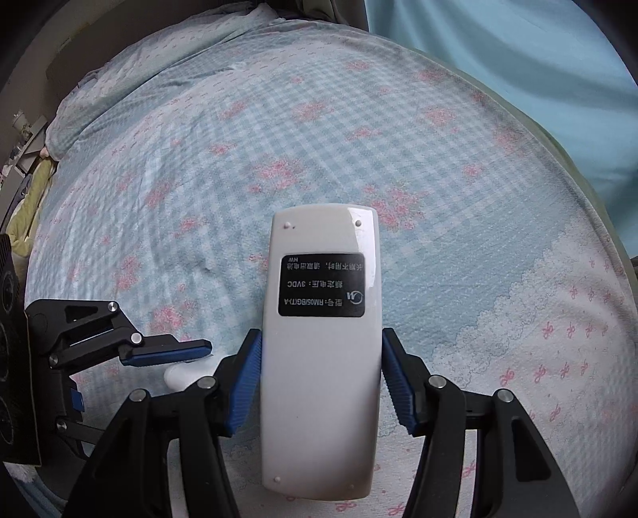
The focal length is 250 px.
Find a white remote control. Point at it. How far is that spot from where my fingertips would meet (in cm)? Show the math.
Where the fingertips would meet: at (321, 339), depth ≈ 12.9 cm
White remote control: at (321, 351), depth ≈ 10.3 cm
Forward = object depth - fingertip depth = 10.3 - 12.9 = -2.6 cm
Right of the fingertips ≈ 0.0 cm
Down from the fingertips ≈ -0.2 cm
Straight-line distance = √(forward² + right² + down²) = √((-2.6)² + 0.0² + (-0.2)²) = 2.6 cm
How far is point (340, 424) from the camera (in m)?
0.093
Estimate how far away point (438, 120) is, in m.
0.220
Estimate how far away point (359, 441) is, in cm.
9.0
